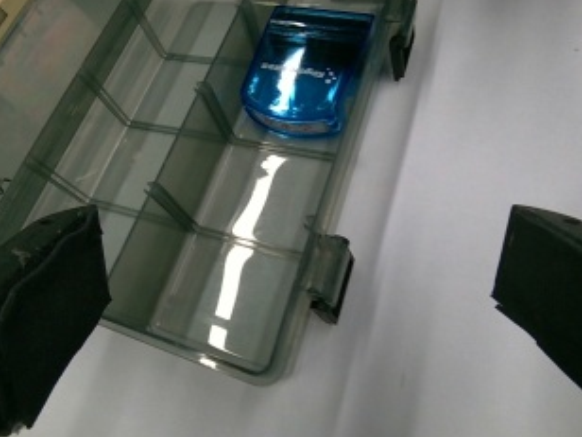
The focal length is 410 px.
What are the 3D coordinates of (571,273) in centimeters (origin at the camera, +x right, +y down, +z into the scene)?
(5.1, 1.0, 7.6)

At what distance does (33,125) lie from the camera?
0.23 metres

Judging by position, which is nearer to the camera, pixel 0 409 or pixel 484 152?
pixel 0 409

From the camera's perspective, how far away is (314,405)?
148mm

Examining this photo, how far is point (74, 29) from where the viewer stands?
263 millimetres

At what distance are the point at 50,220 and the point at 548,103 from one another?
194 mm

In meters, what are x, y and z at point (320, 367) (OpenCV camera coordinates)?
(0.011, 0.056, 0.153)

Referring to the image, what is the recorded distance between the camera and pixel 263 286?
0.554 feet

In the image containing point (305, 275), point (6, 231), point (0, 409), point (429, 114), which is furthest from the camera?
point (429, 114)

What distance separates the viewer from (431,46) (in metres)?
0.20

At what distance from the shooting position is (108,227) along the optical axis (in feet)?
0.64

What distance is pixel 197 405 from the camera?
6.14 inches

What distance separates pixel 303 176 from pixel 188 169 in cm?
5.1

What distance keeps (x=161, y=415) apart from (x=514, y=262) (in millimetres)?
137

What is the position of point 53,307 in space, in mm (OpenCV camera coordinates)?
(-42, 16, 71)

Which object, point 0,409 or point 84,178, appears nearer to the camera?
point 0,409

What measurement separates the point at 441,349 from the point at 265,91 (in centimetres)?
12.7

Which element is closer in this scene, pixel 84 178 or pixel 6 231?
pixel 6 231

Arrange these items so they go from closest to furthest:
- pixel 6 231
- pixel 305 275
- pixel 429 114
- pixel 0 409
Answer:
pixel 0 409
pixel 305 275
pixel 6 231
pixel 429 114

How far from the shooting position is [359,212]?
0.17 meters

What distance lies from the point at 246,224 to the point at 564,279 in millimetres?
126

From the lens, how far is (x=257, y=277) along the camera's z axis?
171 mm

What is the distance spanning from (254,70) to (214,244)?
0.269 feet
